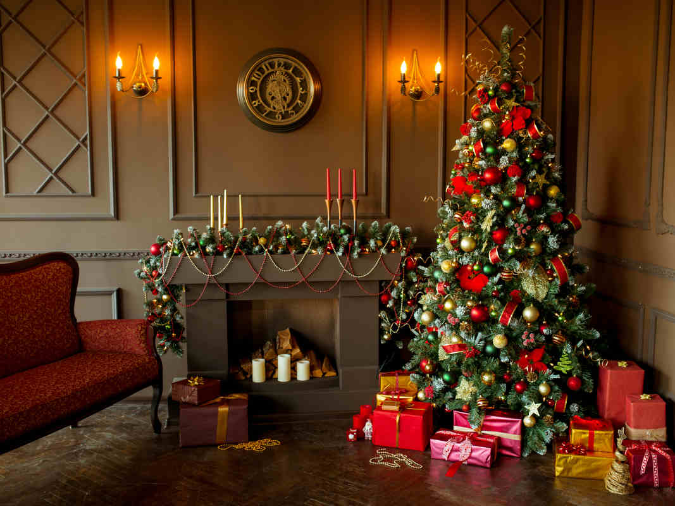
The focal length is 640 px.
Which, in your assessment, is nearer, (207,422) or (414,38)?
(207,422)

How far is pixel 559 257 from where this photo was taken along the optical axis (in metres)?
3.54

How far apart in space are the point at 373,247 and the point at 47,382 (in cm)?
203

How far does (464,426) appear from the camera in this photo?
144 inches

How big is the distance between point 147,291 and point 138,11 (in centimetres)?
192

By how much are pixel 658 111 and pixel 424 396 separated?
2144mm

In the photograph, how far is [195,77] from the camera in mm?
4450

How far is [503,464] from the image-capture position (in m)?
3.47

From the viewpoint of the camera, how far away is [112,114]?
4.43m

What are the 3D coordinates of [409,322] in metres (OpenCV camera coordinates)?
(0.52, 0.50, 4.59)

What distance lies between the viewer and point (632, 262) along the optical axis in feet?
12.7

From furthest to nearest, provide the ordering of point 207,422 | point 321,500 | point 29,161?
point 29,161, point 207,422, point 321,500

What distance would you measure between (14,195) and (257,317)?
73.4 inches

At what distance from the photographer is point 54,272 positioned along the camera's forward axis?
3865 millimetres

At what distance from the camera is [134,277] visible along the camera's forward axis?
4.54 metres

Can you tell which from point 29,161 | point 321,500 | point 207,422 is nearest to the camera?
point 321,500

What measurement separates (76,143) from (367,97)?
6.72 ft

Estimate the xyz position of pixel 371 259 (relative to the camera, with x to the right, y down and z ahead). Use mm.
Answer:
(218, 43, 4109)

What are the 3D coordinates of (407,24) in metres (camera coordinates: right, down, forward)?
(0.50, -1.63, 4.51)

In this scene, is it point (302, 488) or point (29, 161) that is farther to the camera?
point (29, 161)

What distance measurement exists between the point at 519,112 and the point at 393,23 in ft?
4.63

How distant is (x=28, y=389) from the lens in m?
3.15

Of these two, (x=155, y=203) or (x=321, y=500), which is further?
(x=155, y=203)
